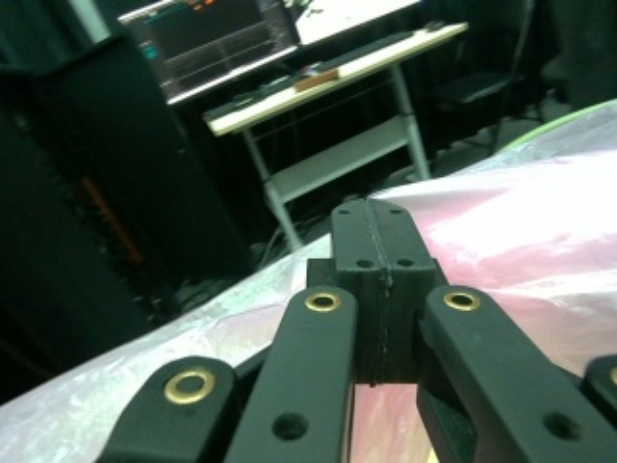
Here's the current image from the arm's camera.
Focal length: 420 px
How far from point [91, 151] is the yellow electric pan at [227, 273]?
I'd need a view that shows the yellow electric pan, and this one doesn't.

What depth does the camera see the monitor at [214, 37] at?
From where the picture was taken, the monitor at [214, 37] is about 1.70 m away.

What depth does the camera see point [328, 315] at?
From where the picture was taken, point [328, 315] is about 0.07 m away.

